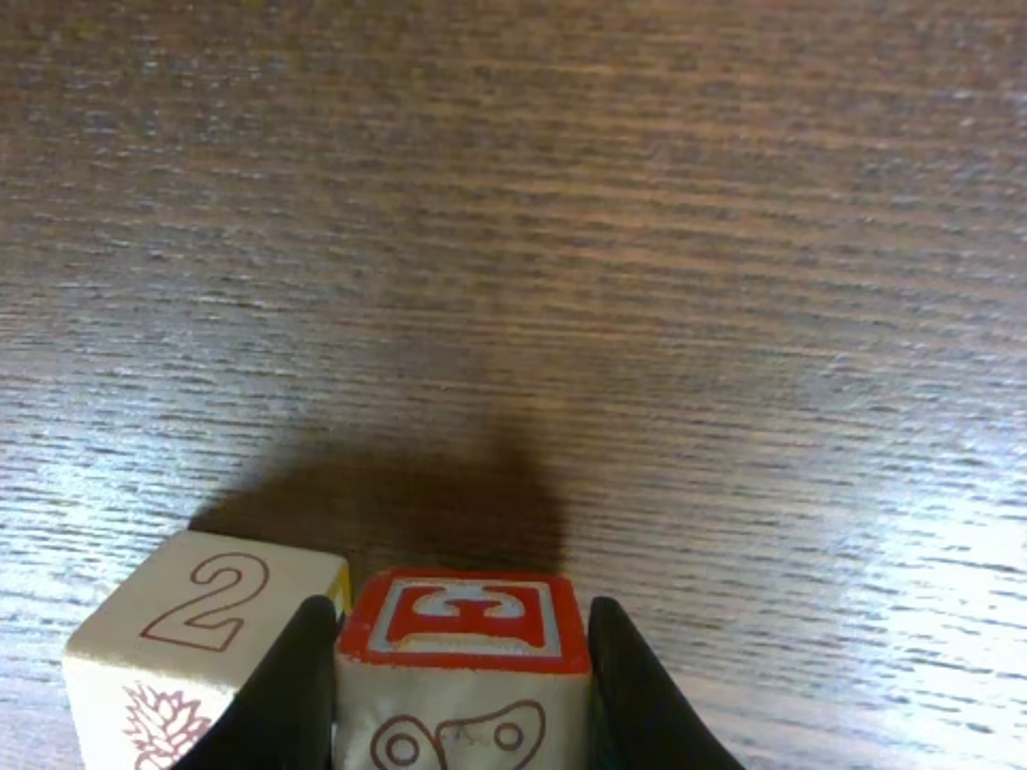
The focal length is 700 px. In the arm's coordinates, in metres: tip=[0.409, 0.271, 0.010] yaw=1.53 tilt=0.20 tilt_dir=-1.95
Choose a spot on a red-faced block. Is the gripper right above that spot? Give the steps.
Red-faced block: pixel (463, 659)
Where the gripper would land: (458, 637)
Error right in the image: about 0.004 m
Error up in the image: about 0.010 m, ignoring height (the point only appears below the landing spot because of the viewpoint)
Image right, in the arm's axes = (cos(yaw), sin(yaw)) = (cos(1.53), sin(1.53)) = (0.041, 0.999)
Image up, in the arm's axes = (-sin(yaw), cos(yaw)) = (-0.999, 0.041)
Move = error right * image right + error up * image up = 0.004 * (0.041, 0.999) + 0.010 * (-0.999, 0.041) = (-0.010, 0.004) m
New position = tip + move = (0.409, 0.271) + (-0.010, 0.004) = (0.399, 0.275) m
Length of the move = sqrt((-0.010)^2 + 0.004^2) = 0.011 m
Lined up (within 0.02 m)? 0.011 < 0.02, so yes
